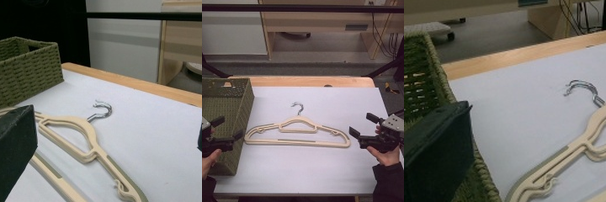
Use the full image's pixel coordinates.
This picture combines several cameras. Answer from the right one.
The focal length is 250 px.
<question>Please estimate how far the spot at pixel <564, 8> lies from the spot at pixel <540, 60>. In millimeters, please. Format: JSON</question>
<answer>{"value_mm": 1342}</answer>
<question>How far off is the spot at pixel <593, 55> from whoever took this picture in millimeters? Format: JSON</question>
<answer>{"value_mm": 517}</answer>
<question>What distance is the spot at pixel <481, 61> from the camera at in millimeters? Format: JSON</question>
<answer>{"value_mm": 547}</answer>
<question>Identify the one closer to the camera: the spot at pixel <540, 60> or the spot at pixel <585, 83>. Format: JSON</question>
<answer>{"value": "spot at pixel <585, 83>"}</answer>
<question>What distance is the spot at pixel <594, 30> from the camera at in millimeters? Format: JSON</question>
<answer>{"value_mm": 1895}</answer>
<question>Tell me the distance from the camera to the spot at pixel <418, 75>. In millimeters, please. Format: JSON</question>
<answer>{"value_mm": 360}</answer>
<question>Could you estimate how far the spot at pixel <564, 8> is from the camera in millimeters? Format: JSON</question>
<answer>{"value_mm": 1680}</answer>
